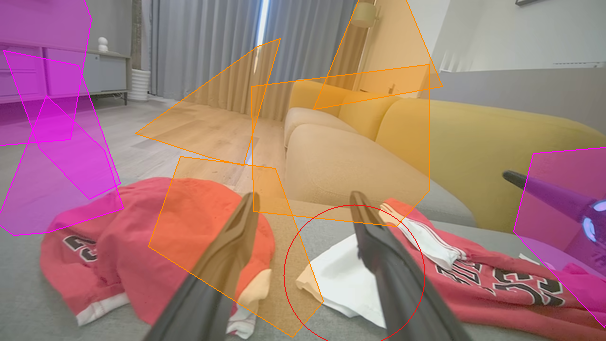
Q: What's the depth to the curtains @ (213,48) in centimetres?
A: 316 centimetres.
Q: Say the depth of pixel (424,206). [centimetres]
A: 68 centimetres.
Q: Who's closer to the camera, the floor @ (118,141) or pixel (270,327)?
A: Pixel (270,327).
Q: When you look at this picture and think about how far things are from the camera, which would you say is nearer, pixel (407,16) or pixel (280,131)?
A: Pixel (407,16).
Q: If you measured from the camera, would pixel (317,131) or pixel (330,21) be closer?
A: Pixel (317,131).
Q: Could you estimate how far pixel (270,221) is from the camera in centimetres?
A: 34 centimetres.
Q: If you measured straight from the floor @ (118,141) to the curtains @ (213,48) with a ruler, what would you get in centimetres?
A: 233 centimetres.
